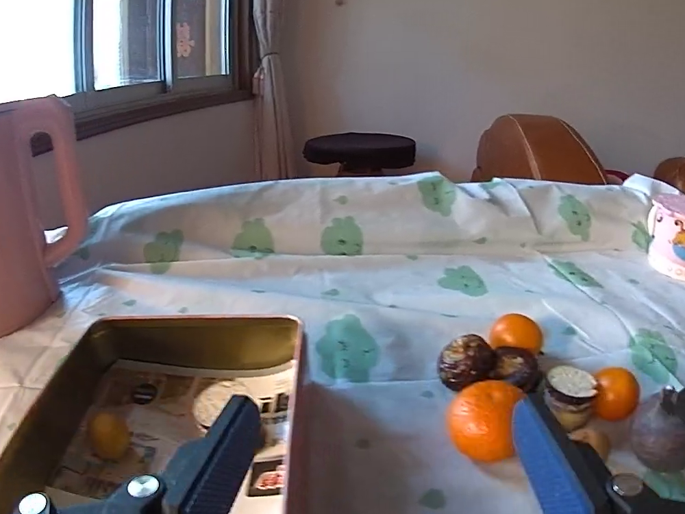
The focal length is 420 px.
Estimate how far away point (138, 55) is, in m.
1.313
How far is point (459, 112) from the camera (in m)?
2.327
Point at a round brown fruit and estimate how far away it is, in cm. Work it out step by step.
Pixel: (466, 360)
Endpoints: (438, 372), (492, 349)
Span in pixels = sqrt((492 - 438)^2 + (372 - 349)^2) = 59 px
Actual span: about 3.7 cm
Distance = focal length * actual span / span in pixels = 420 * 3.7 / 59 = 26.3 cm
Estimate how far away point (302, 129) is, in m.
2.473
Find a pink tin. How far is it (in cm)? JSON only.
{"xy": [683, 227], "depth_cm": 38.5}
